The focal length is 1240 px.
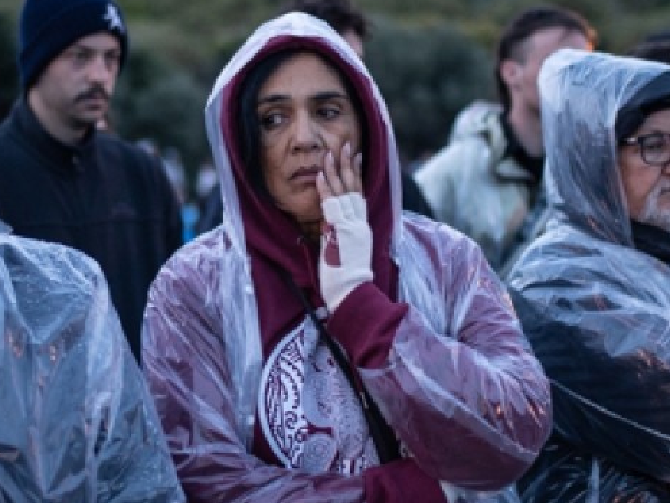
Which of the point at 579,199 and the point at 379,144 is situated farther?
the point at 579,199

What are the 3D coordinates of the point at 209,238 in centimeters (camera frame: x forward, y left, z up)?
(244, 25, 3)

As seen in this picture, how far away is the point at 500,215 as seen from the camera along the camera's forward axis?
4754 mm

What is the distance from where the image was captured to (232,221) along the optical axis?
2350 mm

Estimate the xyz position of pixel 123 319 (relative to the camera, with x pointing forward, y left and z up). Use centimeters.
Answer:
(392, 67, -21)

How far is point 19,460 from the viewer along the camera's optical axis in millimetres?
1888

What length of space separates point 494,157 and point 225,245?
261cm

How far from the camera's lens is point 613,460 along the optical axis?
2715 millimetres

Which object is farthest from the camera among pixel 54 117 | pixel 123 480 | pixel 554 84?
pixel 54 117

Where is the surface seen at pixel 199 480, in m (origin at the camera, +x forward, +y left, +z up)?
(2.14, 0.23, -0.39)

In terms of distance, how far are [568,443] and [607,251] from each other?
1.42 feet

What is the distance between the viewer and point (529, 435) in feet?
7.09

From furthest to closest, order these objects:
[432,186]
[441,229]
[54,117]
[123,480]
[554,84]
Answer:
1. [432,186]
2. [54,117]
3. [554,84]
4. [441,229]
5. [123,480]

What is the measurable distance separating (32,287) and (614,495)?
4.53 feet

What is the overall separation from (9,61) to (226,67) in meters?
29.1

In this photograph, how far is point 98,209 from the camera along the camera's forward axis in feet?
13.2

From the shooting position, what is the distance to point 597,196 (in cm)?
280

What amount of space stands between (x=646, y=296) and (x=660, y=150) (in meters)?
0.34

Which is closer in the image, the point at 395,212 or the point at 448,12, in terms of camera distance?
the point at 395,212

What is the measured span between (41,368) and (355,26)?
3.02m

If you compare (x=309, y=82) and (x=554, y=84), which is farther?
(x=554, y=84)

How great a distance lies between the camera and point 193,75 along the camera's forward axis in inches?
1570

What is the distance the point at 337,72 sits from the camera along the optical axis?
2336mm
